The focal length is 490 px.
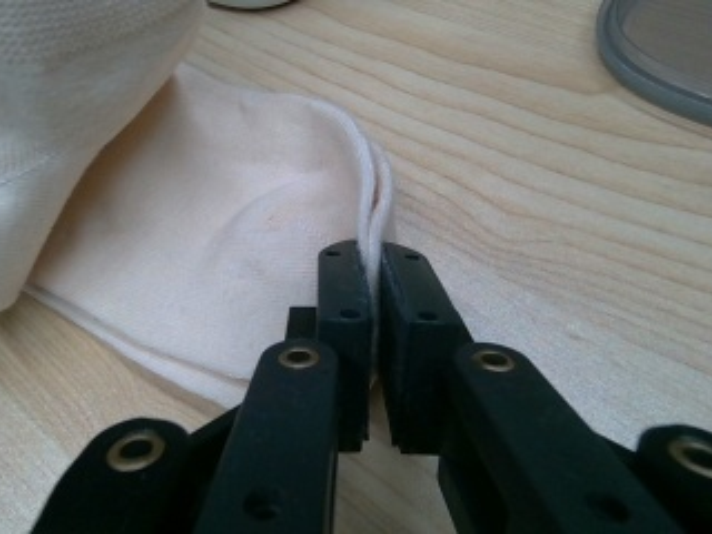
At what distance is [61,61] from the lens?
0.084 metres

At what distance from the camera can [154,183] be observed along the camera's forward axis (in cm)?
12.9

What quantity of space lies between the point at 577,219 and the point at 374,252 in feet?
0.204

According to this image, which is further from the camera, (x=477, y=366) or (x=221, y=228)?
(x=221, y=228)

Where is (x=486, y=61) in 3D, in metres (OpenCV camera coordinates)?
(0.042, -0.067, 0.160)

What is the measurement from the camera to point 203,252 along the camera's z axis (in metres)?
0.113

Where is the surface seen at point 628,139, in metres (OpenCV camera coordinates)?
(0.076, -0.036, 0.140)

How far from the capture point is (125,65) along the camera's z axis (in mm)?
94

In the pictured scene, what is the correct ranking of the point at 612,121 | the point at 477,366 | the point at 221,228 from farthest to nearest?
the point at 612,121 > the point at 221,228 > the point at 477,366

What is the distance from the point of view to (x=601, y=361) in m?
0.108

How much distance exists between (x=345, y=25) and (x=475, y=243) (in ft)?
0.333

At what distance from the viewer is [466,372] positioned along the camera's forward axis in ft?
0.209

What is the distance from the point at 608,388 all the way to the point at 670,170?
0.219 feet

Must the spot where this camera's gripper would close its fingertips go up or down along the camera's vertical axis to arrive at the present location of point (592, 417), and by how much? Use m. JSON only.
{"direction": "down", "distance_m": 0.024}

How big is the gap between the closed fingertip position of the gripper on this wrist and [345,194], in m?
0.024

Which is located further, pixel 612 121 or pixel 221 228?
pixel 612 121

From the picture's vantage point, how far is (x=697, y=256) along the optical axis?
0.393 ft

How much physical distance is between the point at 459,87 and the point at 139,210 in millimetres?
103

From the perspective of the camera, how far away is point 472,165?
0.138m

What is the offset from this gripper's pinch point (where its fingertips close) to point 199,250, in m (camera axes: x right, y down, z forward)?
(-0.040, -0.010, 0.001)

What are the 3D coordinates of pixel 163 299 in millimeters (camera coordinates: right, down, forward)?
(-43, 7, 106)

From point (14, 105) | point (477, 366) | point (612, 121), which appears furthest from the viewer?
point (612, 121)

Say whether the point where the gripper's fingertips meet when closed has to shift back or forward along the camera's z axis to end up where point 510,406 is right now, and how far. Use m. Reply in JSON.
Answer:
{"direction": "back", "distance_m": 0.054}

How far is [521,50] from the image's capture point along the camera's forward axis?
0.533 feet

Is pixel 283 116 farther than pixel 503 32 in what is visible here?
No

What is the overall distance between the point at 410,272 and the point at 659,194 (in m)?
0.086

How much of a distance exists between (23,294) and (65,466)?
0.162ft
